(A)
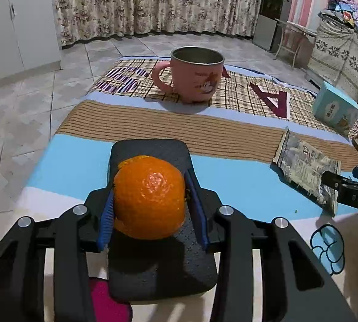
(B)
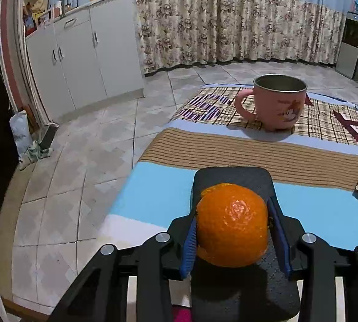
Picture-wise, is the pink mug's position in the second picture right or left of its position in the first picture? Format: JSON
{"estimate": "right"}
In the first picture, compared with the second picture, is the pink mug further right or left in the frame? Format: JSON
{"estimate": "left"}
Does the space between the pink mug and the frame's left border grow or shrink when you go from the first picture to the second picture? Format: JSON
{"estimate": "grow"}
